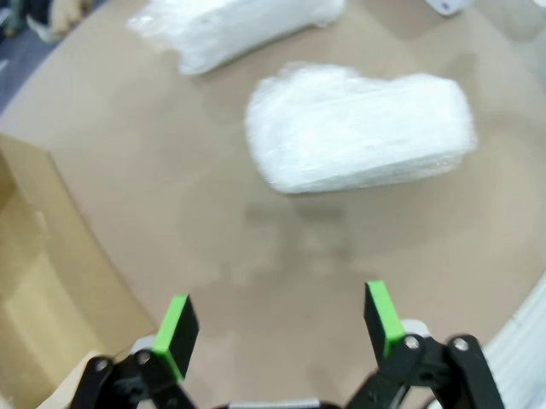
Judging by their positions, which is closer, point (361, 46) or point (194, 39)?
point (194, 39)

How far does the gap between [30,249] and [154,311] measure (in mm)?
178

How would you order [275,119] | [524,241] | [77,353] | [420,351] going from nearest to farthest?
[420,351] < [275,119] < [524,241] < [77,353]

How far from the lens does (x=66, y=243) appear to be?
22.3cm

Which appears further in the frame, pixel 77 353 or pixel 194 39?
pixel 77 353

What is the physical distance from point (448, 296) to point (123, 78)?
38.9 cm

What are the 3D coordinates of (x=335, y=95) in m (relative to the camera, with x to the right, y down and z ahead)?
(0.038, -0.071, 0.182)

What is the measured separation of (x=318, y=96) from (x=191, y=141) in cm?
13.6

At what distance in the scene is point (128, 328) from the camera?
230 millimetres

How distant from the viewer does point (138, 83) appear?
28.1 centimetres

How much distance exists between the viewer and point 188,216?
10.45 inches

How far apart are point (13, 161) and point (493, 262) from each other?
453 mm

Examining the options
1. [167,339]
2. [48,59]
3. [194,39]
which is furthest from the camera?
[48,59]

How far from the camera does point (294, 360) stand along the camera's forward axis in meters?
0.249

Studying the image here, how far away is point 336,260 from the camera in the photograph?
0.254m

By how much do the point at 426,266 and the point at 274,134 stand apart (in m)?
0.176

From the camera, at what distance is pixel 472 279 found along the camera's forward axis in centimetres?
24.3

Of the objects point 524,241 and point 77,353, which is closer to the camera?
point 524,241

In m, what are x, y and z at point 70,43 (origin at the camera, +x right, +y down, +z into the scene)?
(-0.266, -0.216, 0.298)

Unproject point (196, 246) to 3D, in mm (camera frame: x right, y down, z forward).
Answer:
(-68, 32, 263)

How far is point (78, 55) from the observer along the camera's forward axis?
29.4 centimetres

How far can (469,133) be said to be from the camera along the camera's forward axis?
18.4cm

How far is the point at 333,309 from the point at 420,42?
0.277m
